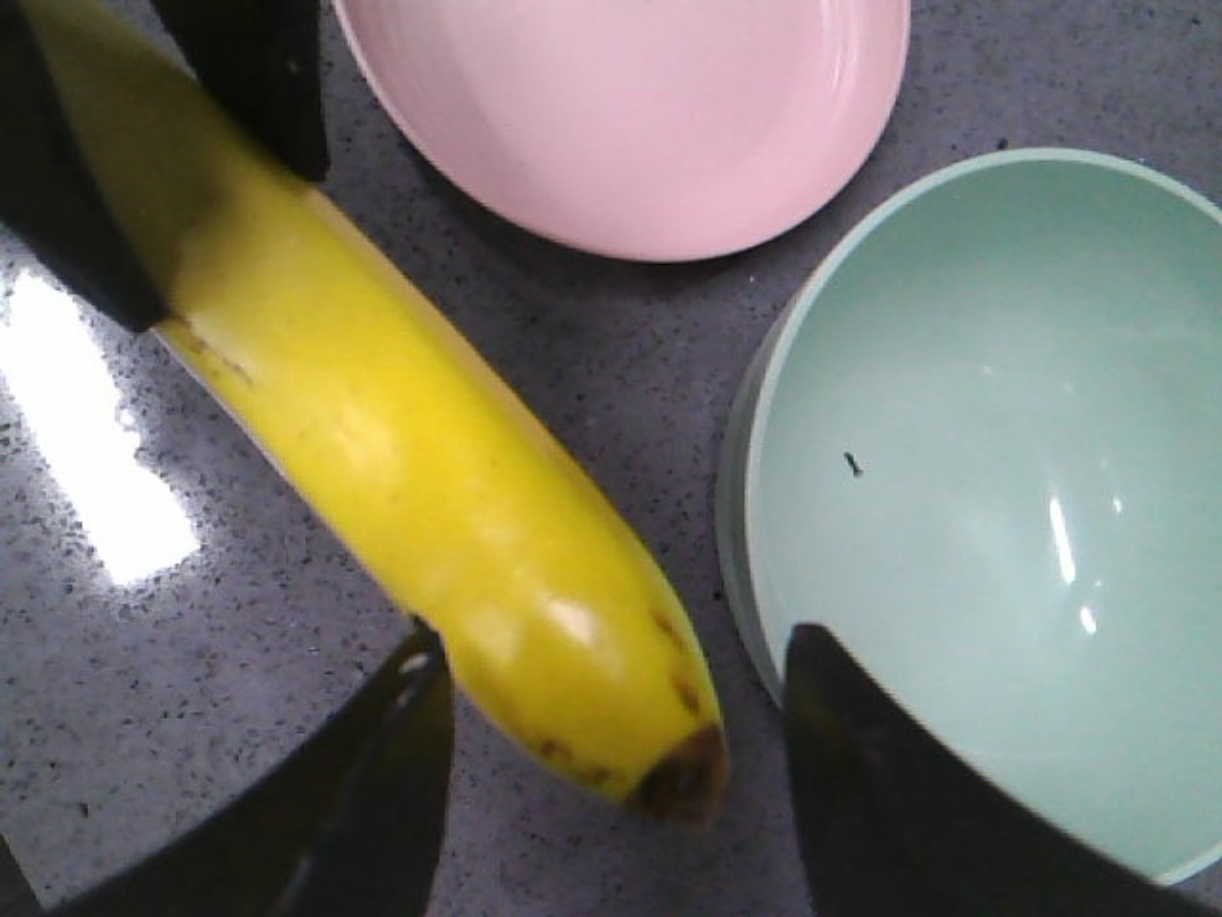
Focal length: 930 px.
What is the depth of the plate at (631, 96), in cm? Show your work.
Actual size ≈ 16.1 cm
Opposite edges: (401, 130), (883, 130)
Size in the image = 883 - 401 = 482 px
Depth = focal length * actual size / size in the image = 930 * 16.1 / 482 = 31.1 cm
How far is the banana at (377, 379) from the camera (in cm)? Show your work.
Actual size ≈ 3.8 cm
Opposite edges: (283, 473), (442, 316)
Size in the image = sqrt((442 - 283)^2 + (473 - 316)^2) = 223 px
Depth = focal length * actual size / size in the image = 930 * 3.8 / 223 = 15.8 cm
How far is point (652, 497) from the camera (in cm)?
31.7
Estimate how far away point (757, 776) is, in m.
0.32
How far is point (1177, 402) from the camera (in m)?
0.31
